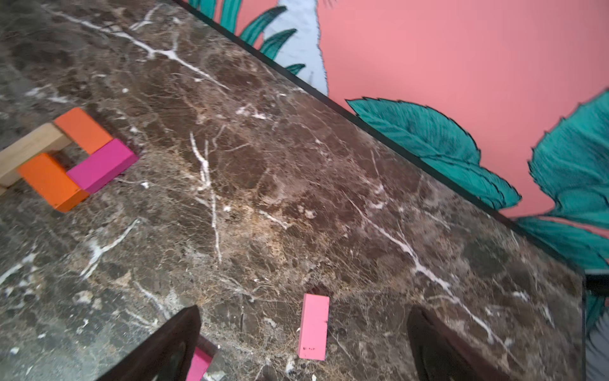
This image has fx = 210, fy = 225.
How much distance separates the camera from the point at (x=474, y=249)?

Its depth is about 13.2 inches.

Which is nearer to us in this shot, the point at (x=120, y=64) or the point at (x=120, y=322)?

It's the point at (x=120, y=322).

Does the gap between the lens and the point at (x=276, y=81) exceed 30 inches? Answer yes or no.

No.

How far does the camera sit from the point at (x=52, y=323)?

The depth is 8.1 inches.

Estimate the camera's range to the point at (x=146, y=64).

Maybe 12.2 inches.

